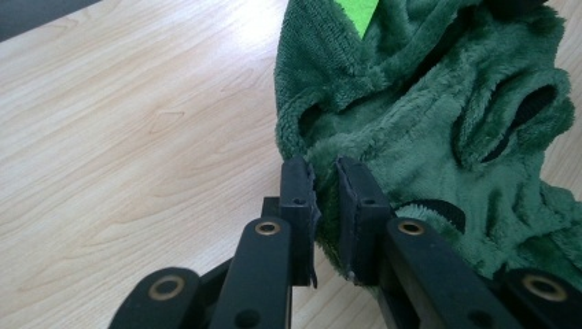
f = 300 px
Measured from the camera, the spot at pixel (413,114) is 111 mm away.
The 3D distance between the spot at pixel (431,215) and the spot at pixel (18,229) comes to 254 mm.
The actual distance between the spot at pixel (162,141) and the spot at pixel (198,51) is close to 103 mm.
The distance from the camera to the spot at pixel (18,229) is 201 mm.
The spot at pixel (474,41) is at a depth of 125 mm.
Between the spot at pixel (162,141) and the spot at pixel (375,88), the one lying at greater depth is the spot at pixel (162,141).
